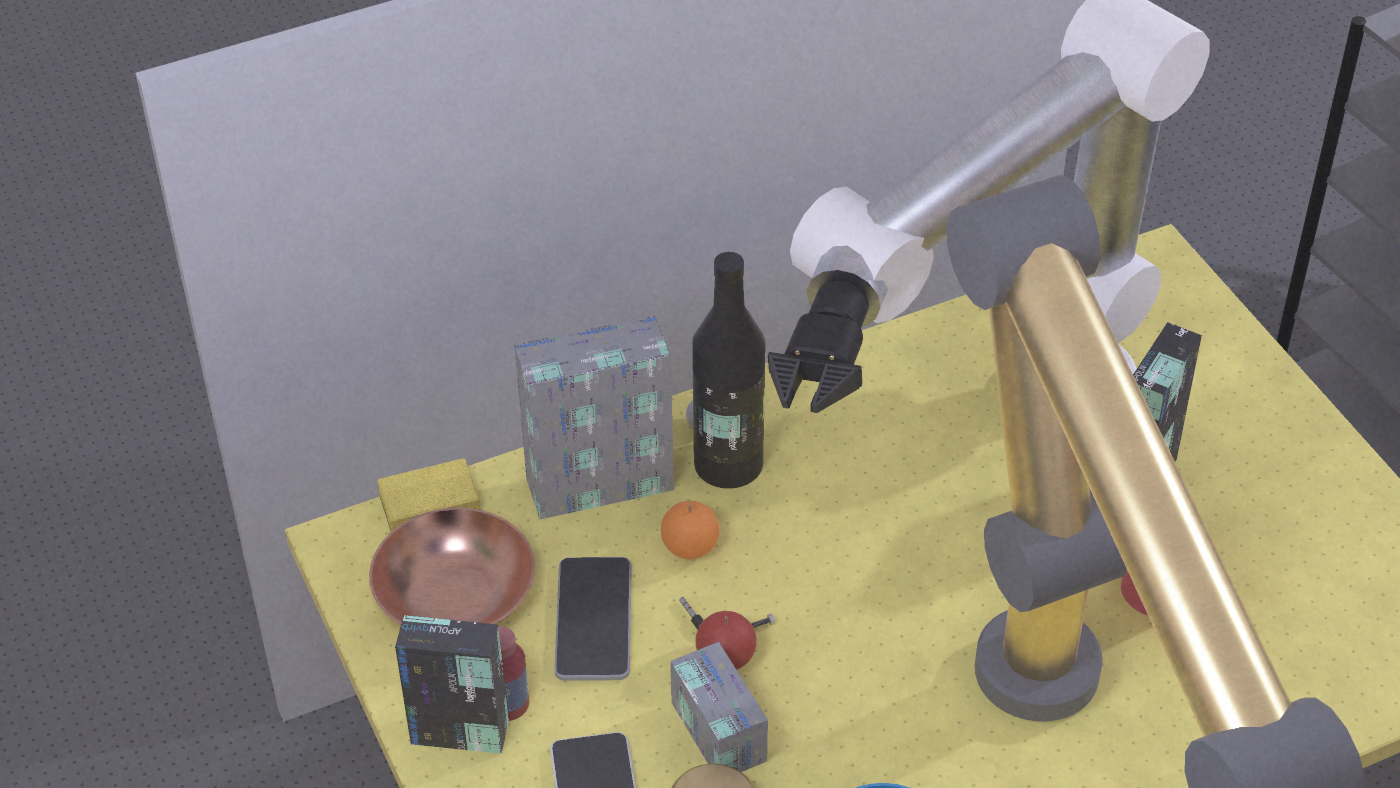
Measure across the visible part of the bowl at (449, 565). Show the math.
Actual span ≈ 17.0 cm
Edge pixels: (370, 566), (534, 564)
Apparent span = √((534 - 370)² + (566 - 564)²) = 164 px
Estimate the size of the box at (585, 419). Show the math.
Actual span ≈ 15.8 cm
Edge pixels: (522, 432), (671, 402)
Apparent span = √((671 - 522)² + (432 - 402)²) = 152 px
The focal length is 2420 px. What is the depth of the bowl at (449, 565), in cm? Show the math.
Distance = focal length × actual span / apparent span = 2420 × 17.0 / 164 = 250.9 cm
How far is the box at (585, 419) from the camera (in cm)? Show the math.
Distance = focal length × actual span / apparent span = 2420 × 15.8 / 152 = 251.6 cm
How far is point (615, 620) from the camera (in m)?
2.487
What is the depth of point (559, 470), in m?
2.545
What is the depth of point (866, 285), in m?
2.371
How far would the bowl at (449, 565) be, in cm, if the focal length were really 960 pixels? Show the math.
Distance = focal length × actual span / apparent span = 960 × 17.0 / 164 = 99.5 cm
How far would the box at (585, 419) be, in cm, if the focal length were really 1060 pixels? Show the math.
Distance = focal length × actual span / apparent span = 1060 × 15.8 / 152 = 110.2 cm
